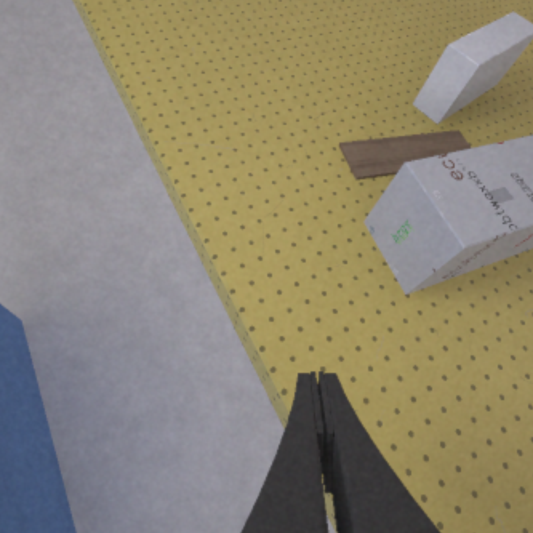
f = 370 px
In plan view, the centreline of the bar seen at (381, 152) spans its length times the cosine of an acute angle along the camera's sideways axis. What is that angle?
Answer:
roughly 17°
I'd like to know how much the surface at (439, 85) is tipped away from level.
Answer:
roughly 90°
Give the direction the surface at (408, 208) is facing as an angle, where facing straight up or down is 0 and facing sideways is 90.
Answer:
roughly 90°
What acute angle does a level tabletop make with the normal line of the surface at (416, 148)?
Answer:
roughly 90°
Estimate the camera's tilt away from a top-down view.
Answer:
roughly 28°
